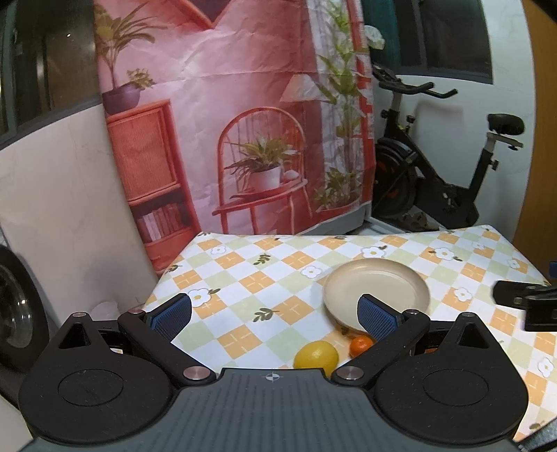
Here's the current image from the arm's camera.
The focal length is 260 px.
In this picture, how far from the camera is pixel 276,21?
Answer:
Around 0.761 metres
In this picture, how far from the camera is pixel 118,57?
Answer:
Around 0.543 metres
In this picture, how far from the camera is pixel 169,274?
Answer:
Around 0.573 metres
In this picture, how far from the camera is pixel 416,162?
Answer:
Around 1.236 metres
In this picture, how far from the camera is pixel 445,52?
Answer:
Around 1.047 metres
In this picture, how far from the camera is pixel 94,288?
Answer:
Around 1.018 metres
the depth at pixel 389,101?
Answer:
Around 1.243 metres
